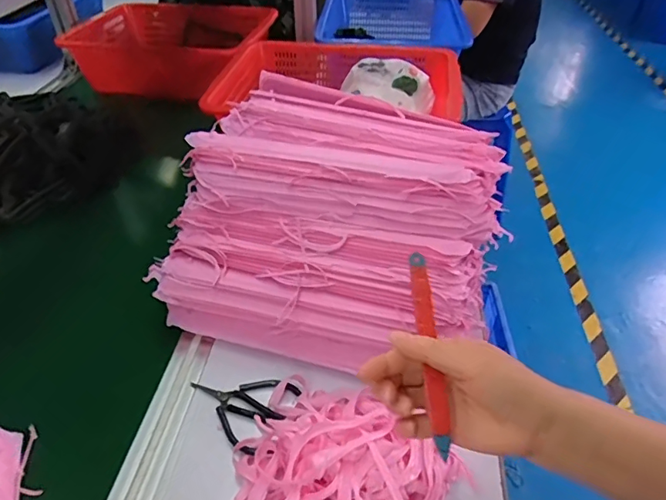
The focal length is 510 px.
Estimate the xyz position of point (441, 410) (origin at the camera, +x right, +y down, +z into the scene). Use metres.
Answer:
(0.074, 0.110, 0.351)

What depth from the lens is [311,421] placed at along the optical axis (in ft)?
1.446

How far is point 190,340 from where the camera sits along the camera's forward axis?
58.1 cm

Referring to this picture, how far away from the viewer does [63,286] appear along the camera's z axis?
756mm

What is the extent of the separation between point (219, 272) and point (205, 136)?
0.162 metres

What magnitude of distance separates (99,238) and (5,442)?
1.355 feet

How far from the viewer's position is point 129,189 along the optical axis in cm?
138.2

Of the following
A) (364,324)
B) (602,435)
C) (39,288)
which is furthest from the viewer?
(39,288)

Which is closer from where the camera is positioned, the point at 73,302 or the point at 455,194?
the point at 455,194

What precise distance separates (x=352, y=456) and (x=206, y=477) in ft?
0.437

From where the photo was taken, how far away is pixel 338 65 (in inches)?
38.04

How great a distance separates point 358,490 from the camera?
41.8cm

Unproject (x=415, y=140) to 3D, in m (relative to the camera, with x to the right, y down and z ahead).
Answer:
(0.096, -0.127, 0.593)

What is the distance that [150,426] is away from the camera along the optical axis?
498mm

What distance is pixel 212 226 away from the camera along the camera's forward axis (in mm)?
551

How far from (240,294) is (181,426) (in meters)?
0.138

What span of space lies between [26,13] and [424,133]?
0.946 meters

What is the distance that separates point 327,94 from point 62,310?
19.34 inches

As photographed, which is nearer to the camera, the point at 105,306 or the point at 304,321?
the point at 304,321

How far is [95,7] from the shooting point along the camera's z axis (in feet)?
4.253

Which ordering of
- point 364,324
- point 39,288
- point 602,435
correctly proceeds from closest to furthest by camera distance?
point 602,435, point 364,324, point 39,288

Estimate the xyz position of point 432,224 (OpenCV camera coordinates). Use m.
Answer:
(0.099, -0.026, 0.511)
